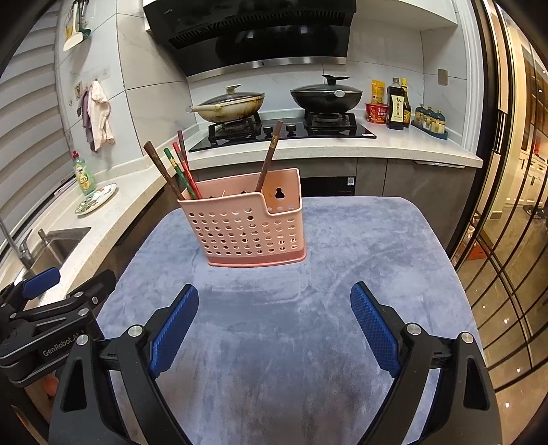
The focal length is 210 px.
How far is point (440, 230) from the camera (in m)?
0.85
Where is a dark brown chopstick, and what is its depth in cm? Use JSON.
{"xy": [149, 147], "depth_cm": 24.1}
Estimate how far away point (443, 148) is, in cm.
63.3
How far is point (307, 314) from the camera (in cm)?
28.3
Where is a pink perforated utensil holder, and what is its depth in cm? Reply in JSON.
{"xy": [240, 226], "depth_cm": 31.9}
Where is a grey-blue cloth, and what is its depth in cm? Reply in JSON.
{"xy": [274, 362], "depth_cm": 23.3}
